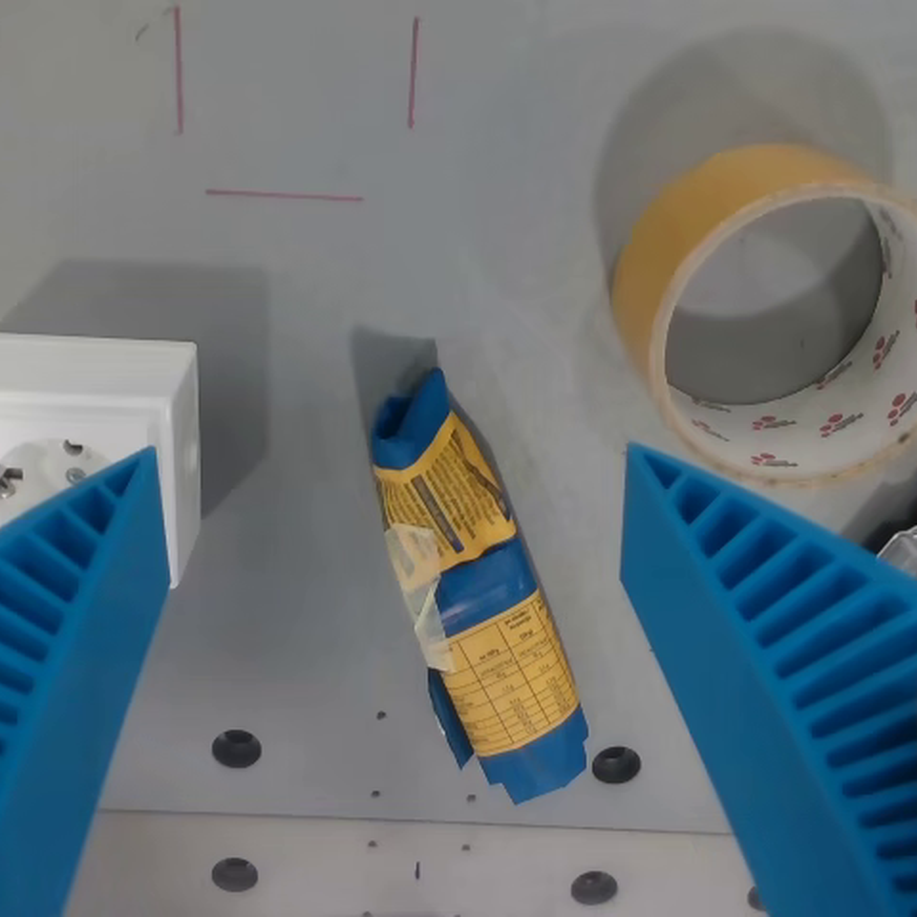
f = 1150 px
Measure the width of the blue bag from the image.
(A) 0.078 m (B) 0.042 m
B
Could you estimate how far the white socket box is from the camera?
(A) 0.319 m (B) 0.223 m
A
